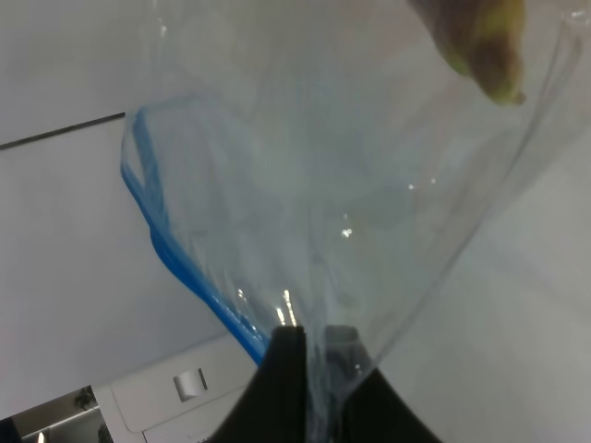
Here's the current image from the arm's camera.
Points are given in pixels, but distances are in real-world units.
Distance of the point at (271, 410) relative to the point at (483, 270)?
Somewhere around 283mm.

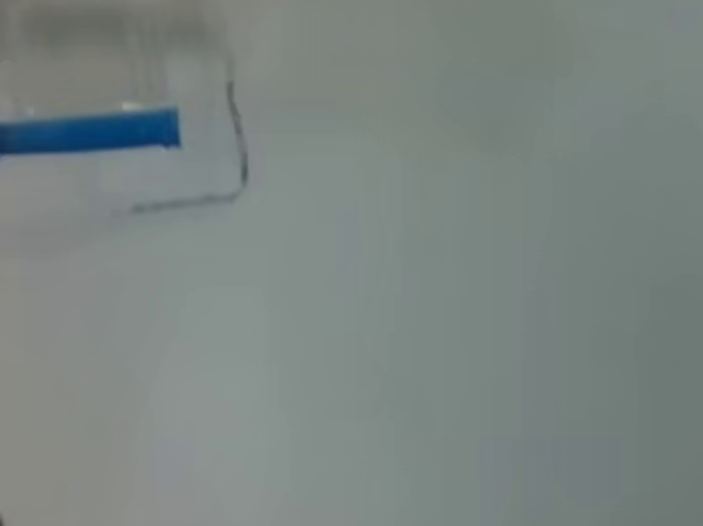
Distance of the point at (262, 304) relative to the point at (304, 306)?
Somewhere around 13mm.

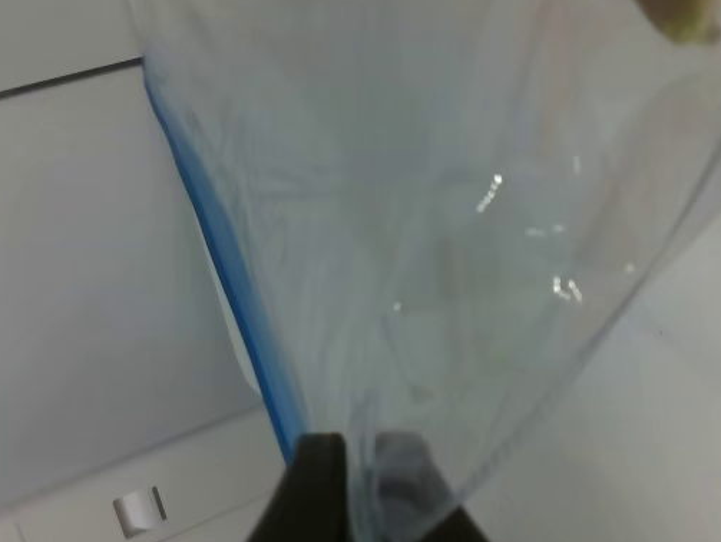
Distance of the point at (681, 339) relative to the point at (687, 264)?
Somewhere around 29mm.

